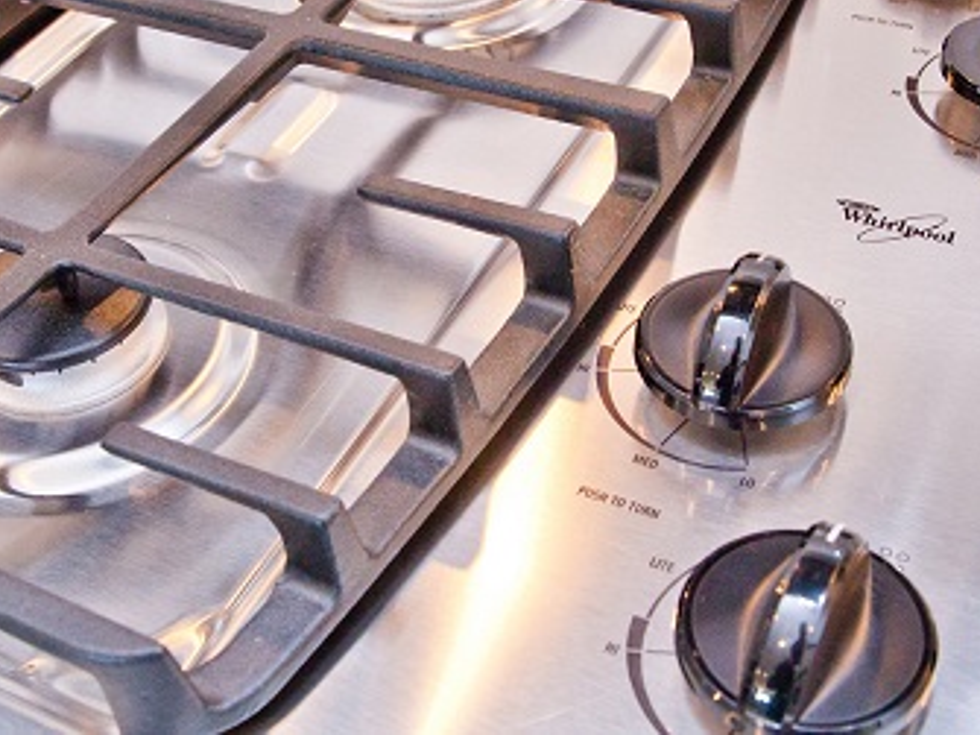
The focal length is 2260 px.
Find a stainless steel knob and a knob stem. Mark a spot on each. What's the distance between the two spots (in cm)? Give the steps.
Stainless steel knob: at (744, 347), depth ≈ 49.2 cm
Knob stem: at (741, 332), depth ≈ 49.0 cm
Gap across the image ≈ 0.3 cm
Depth gap = 49.2 - 49.0 = 0.2 cm
Distance = √(gap across the image² + depth gap²) = √(0.3² + 0.2²) = 0.4 cm
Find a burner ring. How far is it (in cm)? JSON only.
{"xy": [68, 402], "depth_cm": 53.1}
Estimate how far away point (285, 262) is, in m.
0.58
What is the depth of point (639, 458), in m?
0.51
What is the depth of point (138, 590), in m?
0.49
